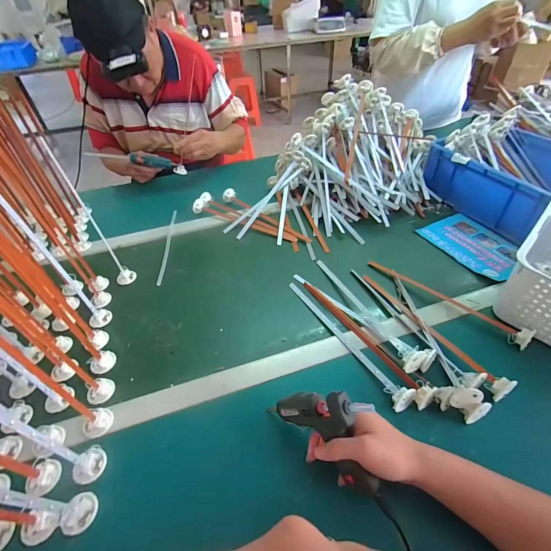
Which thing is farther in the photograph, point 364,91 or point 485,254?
point 364,91

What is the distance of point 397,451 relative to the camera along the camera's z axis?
311mm

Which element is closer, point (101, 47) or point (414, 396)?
point (414, 396)

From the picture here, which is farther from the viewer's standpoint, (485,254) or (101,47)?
(101,47)

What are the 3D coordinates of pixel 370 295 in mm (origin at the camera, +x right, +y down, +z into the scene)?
(184, 38, 582)

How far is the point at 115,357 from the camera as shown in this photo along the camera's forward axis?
1.662ft

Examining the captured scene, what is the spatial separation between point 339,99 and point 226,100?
428 mm

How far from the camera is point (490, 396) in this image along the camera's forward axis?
421 mm

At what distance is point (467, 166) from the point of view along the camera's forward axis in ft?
2.303

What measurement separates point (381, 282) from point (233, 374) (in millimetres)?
340

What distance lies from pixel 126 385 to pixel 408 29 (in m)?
1.217

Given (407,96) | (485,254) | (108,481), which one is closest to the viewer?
(108,481)

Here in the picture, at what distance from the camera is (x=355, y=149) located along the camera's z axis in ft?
2.540

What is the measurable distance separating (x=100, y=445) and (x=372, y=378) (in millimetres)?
389

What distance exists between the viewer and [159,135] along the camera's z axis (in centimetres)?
103.8

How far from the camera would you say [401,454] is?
1.014ft

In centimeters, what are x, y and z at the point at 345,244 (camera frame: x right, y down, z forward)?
(16.1, -7.1, 69.0)

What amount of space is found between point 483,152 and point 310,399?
2.644 ft

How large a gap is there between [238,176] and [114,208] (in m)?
0.421

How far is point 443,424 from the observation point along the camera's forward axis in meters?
0.411

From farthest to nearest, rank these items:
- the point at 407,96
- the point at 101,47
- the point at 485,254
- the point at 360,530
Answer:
1. the point at 407,96
2. the point at 101,47
3. the point at 485,254
4. the point at 360,530

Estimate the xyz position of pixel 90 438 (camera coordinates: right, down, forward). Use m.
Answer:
(-0.252, 0.223, 0.409)

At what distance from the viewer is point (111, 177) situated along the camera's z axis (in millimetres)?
1082
